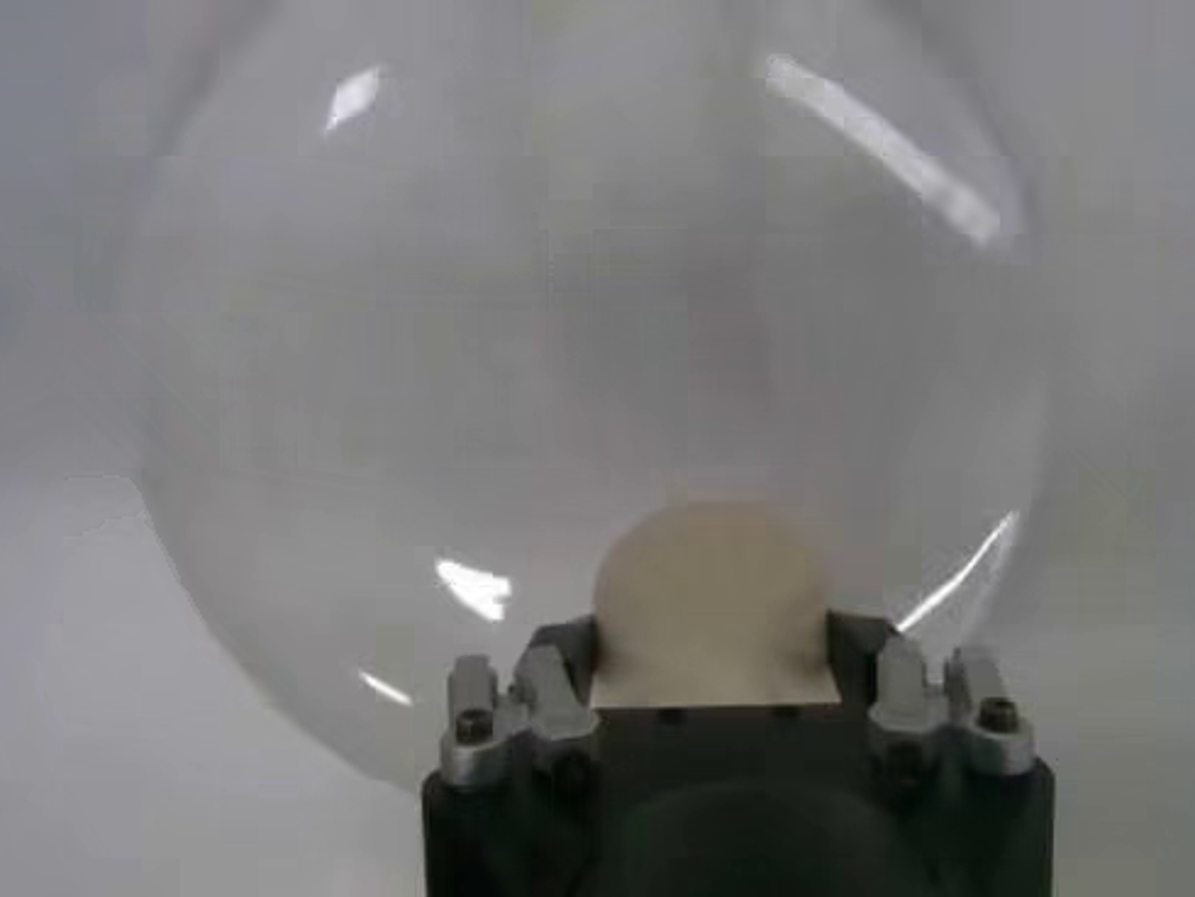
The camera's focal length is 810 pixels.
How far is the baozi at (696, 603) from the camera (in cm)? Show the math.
True span ≈ 6.4 cm
Opposite edges: (594, 605), (826, 601)
Apparent span = √((826 − 594)² + (605 − 601)²) = 232 px
Distance = focal length × true span ÷ apparent span = 810 × 6.4 ÷ 232 = 22.3 cm
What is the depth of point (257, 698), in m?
0.289
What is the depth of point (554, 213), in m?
0.290
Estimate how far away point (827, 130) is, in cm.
29.1
